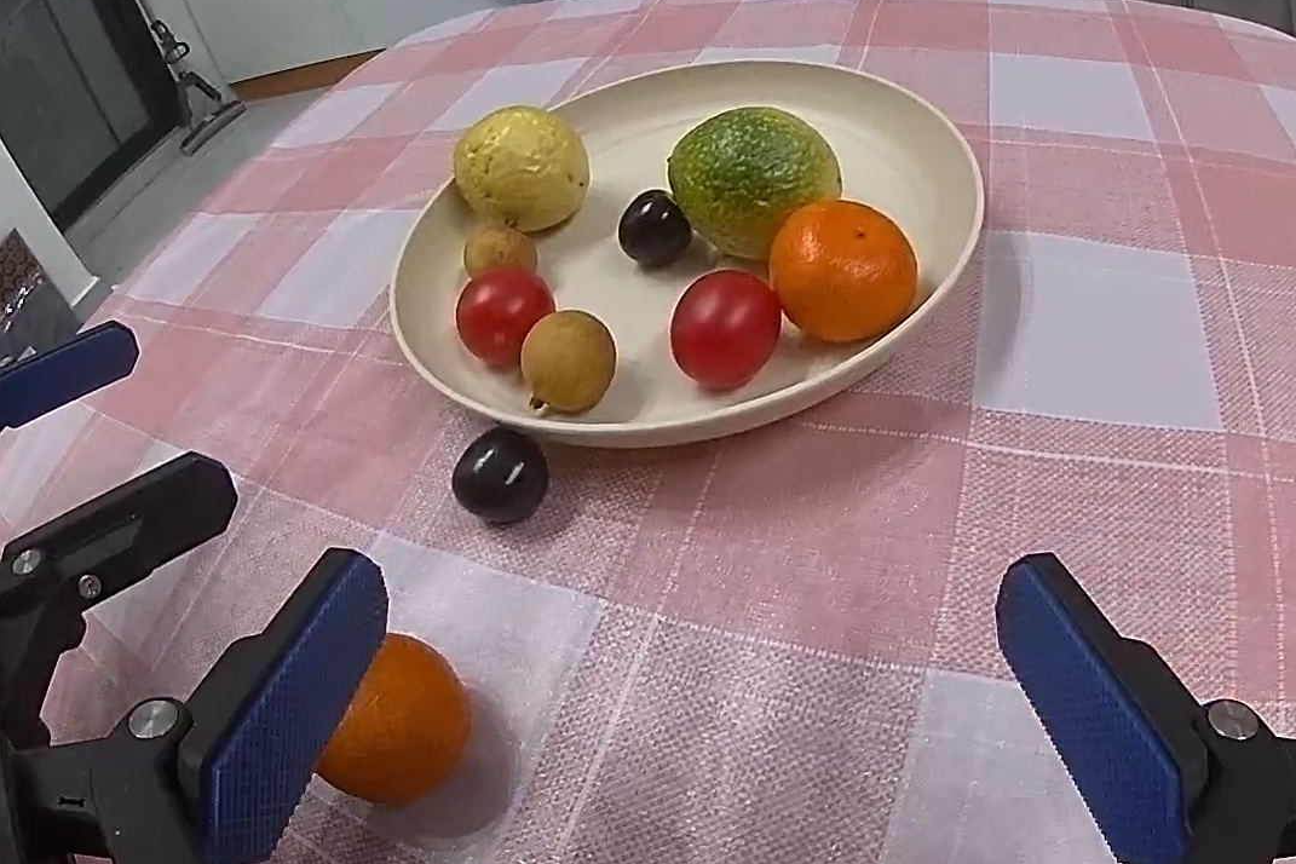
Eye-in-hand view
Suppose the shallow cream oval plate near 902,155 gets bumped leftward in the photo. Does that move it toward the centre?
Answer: Yes.
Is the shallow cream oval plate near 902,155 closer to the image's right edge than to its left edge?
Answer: Yes.
